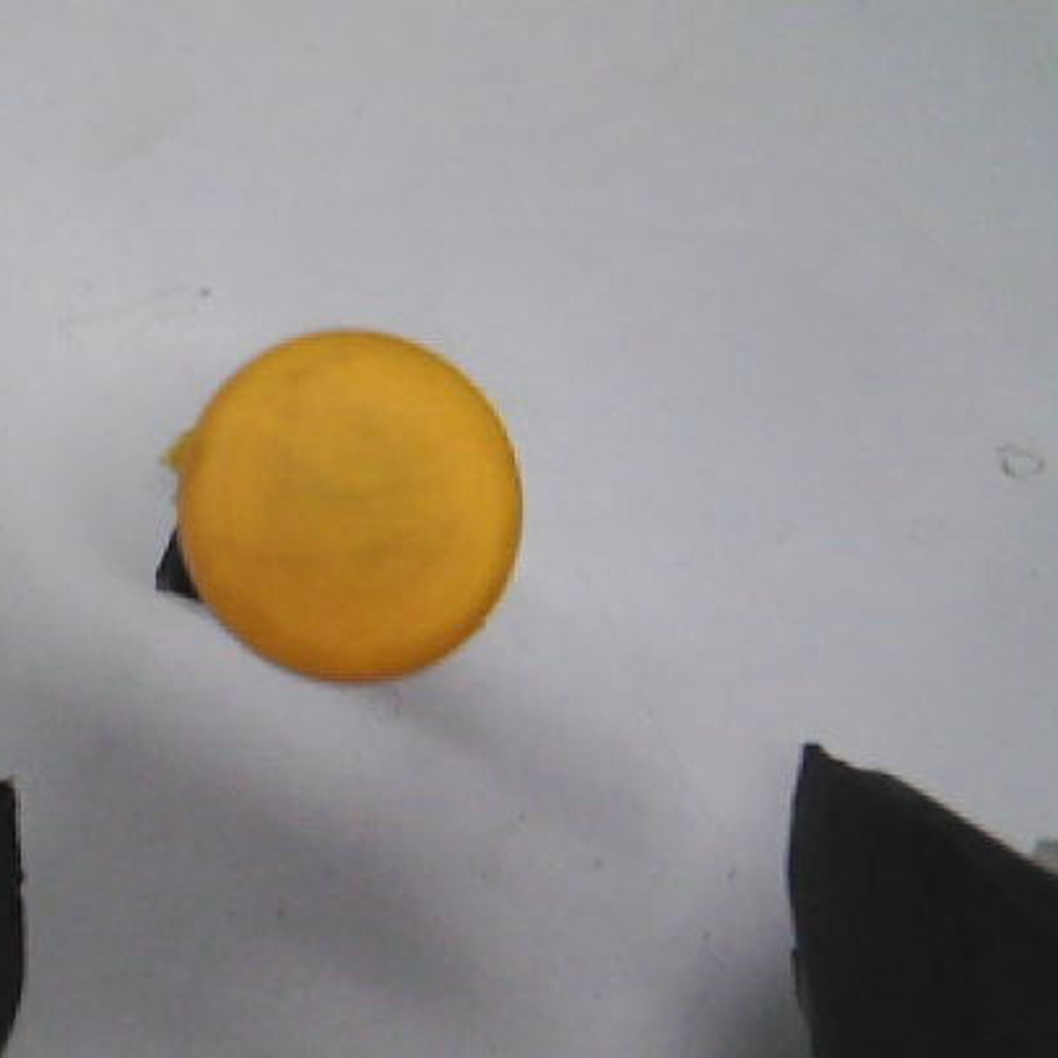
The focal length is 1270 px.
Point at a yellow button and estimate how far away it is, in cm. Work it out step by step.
Pixel: (354, 508)
Opposite edges: (345, 331), (345, 682)
Apparent span = 682 - 331 = 351 px
Real span: about 3.9 cm
Distance from the camera = focal length * real span / apparent span = 1270 * 3.9 / 351 = 14.1 cm
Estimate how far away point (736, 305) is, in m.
0.234
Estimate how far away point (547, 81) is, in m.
0.230
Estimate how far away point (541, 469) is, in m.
0.224
